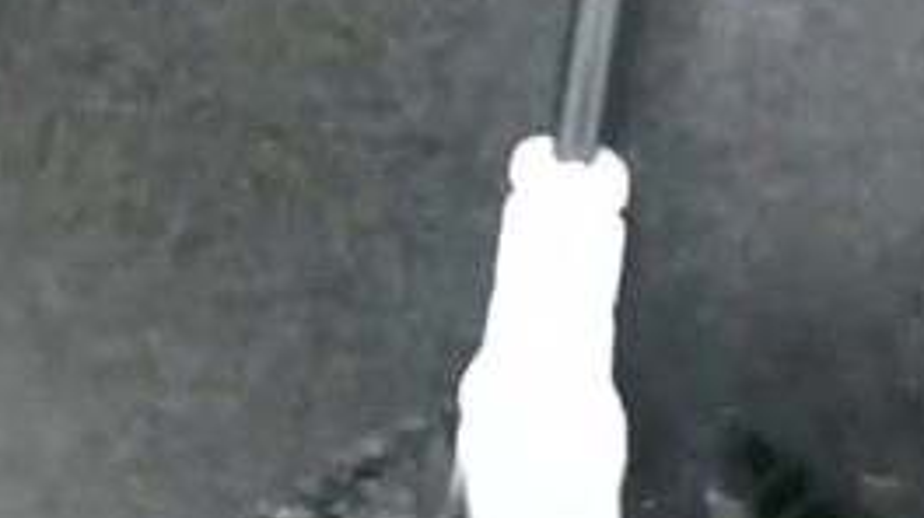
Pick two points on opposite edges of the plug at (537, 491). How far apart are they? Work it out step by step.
Physical size ≈ 1.2 cm
Opposite edges: (456, 491), (621, 491)
Apparent size = 621 - 456 = 165 px
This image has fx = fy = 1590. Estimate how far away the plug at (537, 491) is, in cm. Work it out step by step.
Distance from the camera = focal length · physical size / apparent size = 1590 · 1.2 / 165 = 11.6 cm
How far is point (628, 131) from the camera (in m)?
0.116
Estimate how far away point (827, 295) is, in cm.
12.2
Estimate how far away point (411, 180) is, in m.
0.119
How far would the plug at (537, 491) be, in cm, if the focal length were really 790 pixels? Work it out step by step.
Distance from the camera = focal length · physical size / apparent size = 790 · 1.2 / 165 = 5.7 cm
